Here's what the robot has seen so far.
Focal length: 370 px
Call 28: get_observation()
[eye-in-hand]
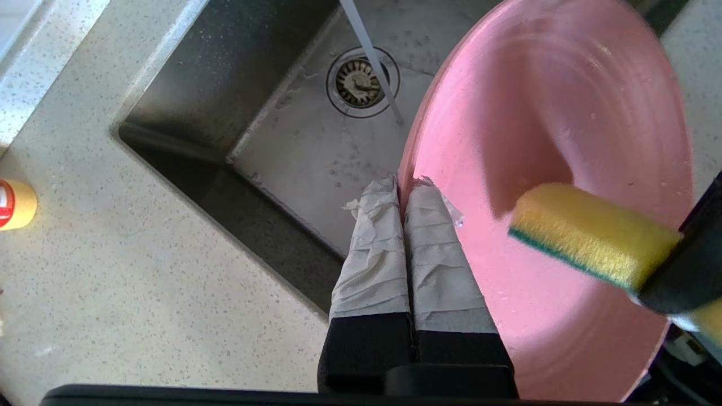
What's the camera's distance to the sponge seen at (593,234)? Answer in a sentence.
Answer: From where the picture was taken, the sponge seen at (593,234) is about 140 mm away.
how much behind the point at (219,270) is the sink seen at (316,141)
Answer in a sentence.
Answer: The distance from the camera to the sink seen at (316,141) exceeds that to the point at (219,270) by 260 mm.
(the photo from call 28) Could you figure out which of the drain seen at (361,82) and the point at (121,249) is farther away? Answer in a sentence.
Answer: As for the drain seen at (361,82) and the point at (121,249), the farther away is the drain seen at (361,82).
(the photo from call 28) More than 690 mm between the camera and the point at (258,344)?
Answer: no
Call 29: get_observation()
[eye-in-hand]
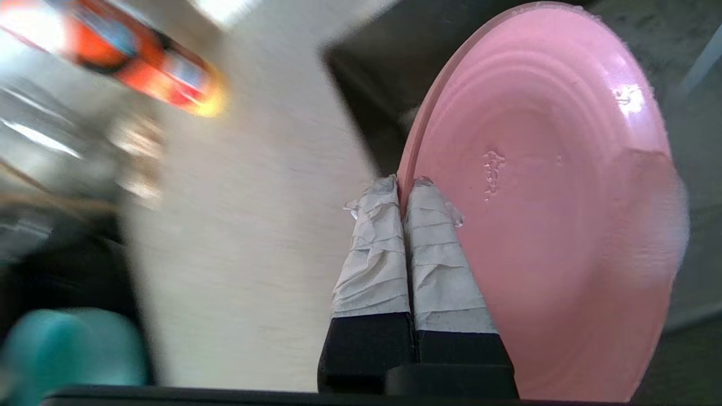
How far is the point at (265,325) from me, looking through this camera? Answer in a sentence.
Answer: The camera's distance to the point at (265,325) comes out to 329 mm.
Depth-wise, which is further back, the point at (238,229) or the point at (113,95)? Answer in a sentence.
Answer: Of the point at (238,229) and the point at (113,95), the one sitting further away is the point at (113,95).
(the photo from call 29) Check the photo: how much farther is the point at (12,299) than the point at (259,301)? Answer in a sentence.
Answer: Taking the point at (259,301) as the reference, the point at (12,299) is farther away by 80 mm.
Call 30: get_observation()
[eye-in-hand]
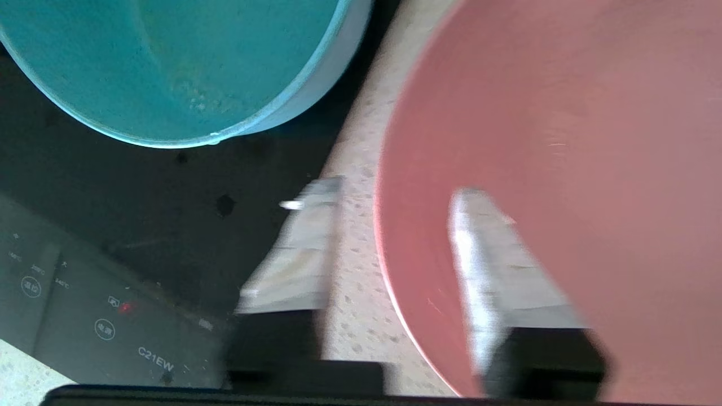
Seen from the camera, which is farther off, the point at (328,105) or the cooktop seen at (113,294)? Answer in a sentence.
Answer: Between the point at (328,105) and the cooktop seen at (113,294), the more distant from the lens is the cooktop seen at (113,294).
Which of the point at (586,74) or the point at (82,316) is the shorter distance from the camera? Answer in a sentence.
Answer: For the point at (586,74) versus the point at (82,316), closer to the camera is the point at (586,74).
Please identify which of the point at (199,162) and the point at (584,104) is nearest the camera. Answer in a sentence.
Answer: The point at (199,162) and the point at (584,104) differ in depth, and the closer of them is the point at (584,104).
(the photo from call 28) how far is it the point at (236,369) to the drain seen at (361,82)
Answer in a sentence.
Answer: The actual distance between the point at (236,369) and the drain seen at (361,82) is close to 484 mm.
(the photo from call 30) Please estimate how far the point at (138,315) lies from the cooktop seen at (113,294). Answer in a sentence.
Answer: Taking depth into account, the point at (138,315) and the cooktop seen at (113,294) are 18 mm apart.
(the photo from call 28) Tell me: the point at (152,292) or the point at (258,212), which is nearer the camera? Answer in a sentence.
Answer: Between the point at (152,292) and the point at (258,212), the one more in the foreground is the point at (152,292).
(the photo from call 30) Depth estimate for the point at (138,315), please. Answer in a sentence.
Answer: The range from the camera to the point at (138,315) is 195 mm.
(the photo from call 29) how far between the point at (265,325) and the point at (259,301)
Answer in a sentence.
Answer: The segment joining the point at (265,325) and the point at (259,301) has a length of 23 mm.
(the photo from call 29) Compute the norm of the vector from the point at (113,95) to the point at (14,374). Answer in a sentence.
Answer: From the point at (113,95) to the point at (14,374) it is 311 mm.
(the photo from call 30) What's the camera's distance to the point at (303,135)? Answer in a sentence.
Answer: The point at (303,135) is at a depth of 165 mm.
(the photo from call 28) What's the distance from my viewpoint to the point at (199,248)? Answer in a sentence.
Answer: From the lens, the point at (199,248) is about 372 mm away.
